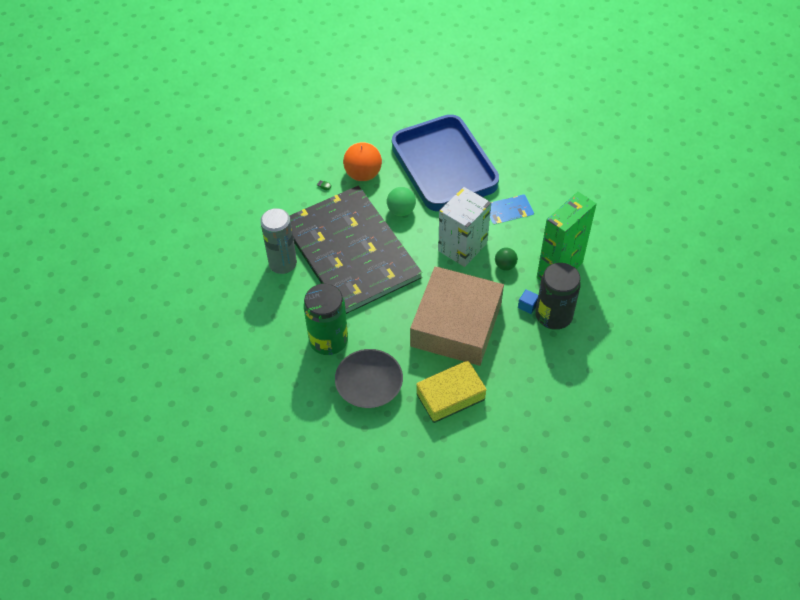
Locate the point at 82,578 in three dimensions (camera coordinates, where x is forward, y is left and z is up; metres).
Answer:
(1.530, 0.489, -0.429)

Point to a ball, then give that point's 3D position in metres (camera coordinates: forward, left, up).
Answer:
[506,259], at (1.826, -0.196, 0.074)

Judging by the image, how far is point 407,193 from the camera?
1.899m

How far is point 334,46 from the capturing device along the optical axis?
2.220 meters

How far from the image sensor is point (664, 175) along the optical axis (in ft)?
6.528

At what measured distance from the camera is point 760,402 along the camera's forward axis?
1.693m

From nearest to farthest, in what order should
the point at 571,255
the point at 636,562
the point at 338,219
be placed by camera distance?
the point at 636,562
the point at 571,255
the point at 338,219

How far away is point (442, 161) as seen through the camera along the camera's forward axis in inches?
79.28

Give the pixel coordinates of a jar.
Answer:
(558, 296)

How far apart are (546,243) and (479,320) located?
18.3 centimetres

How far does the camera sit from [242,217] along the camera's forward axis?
1.939 m

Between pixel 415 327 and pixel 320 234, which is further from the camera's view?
pixel 320 234

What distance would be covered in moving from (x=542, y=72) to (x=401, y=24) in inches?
13.66

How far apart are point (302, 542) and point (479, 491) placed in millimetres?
294

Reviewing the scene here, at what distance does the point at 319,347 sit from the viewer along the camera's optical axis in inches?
68.22

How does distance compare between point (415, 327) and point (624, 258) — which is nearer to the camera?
point (415, 327)

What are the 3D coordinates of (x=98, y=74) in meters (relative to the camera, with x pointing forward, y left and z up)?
(2.176, 0.660, 0.494)

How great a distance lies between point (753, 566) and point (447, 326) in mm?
618

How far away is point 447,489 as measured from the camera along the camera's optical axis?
1.608 metres
